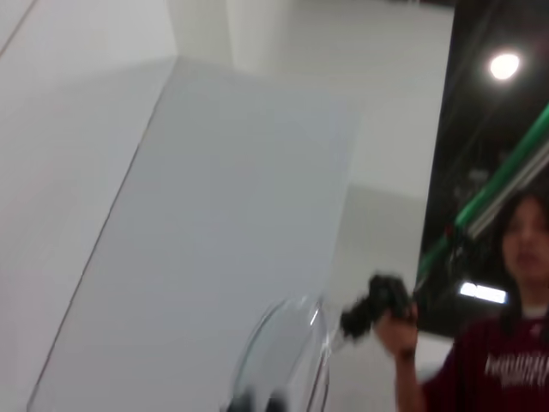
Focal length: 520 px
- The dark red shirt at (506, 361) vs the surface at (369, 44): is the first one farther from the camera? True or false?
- false
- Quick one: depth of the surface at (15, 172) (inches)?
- Approximately 24.7 in.
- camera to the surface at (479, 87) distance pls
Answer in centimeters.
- It's roughly 408.1 cm from the lens.
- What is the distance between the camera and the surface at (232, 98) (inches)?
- The depth is 41.3 in.
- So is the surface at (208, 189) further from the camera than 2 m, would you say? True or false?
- false
